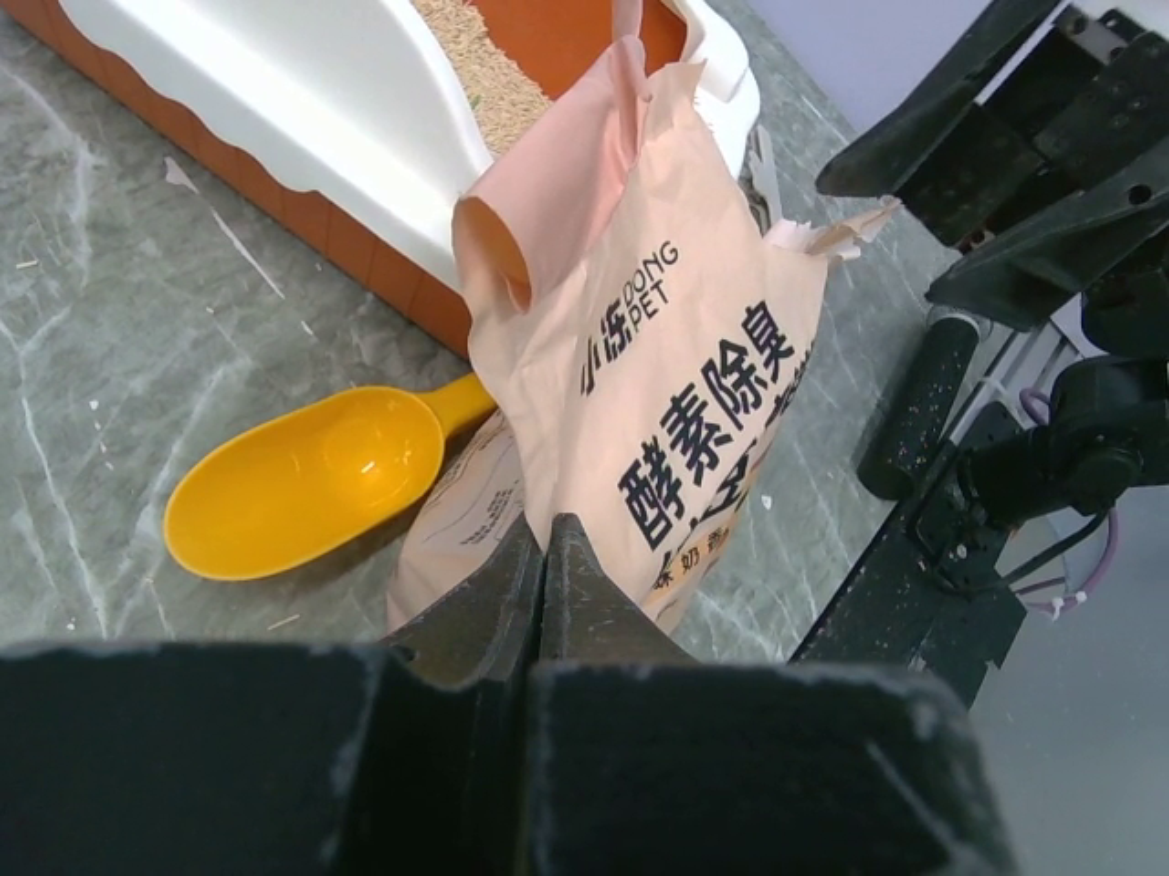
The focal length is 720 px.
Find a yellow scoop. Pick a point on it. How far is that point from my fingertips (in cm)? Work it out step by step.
Where the fingertips would meet: at (553, 527), depth ≈ 14.9 cm
Yellow scoop: at (294, 488), depth ≈ 30.4 cm
Ahead = object depth - fingertip depth = 30.4 - 14.9 = 15.5 cm
Right of the fingertips ≈ -11.7 cm
Down from the fingertips ≈ 0.2 cm
Straight-line distance = sqrt(ahead^2 + right^2 + down^2) = sqrt(15.5^2 + (-11.7)^2 + 0.2^2) = 19.4 cm
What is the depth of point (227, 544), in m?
0.270
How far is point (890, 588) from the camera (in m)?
0.478
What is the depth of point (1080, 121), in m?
0.283
